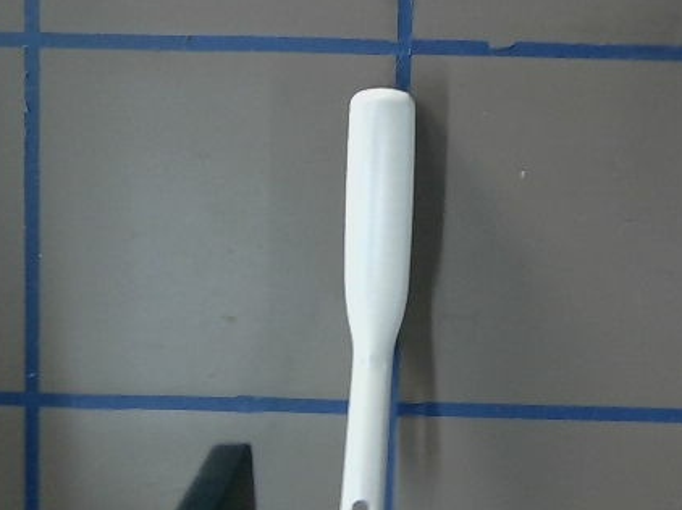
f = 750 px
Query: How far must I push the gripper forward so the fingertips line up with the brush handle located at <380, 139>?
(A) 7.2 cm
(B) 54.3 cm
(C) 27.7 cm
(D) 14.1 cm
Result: (C)
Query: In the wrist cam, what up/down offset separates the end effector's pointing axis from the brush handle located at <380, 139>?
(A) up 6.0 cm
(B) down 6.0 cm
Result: (A)
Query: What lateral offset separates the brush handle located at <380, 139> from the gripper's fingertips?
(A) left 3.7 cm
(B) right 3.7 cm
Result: (A)
